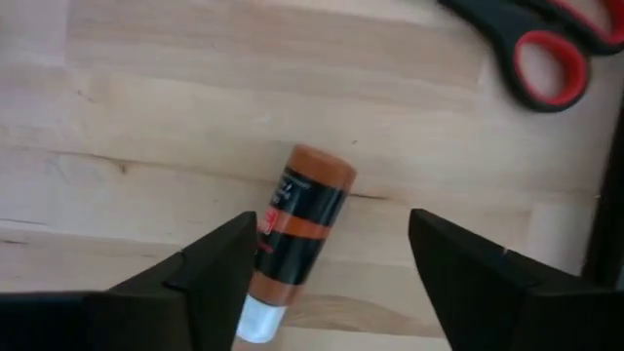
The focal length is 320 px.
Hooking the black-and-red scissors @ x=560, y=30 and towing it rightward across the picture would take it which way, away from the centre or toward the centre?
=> away from the centre
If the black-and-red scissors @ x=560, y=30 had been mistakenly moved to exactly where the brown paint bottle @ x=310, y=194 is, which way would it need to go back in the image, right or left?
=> right
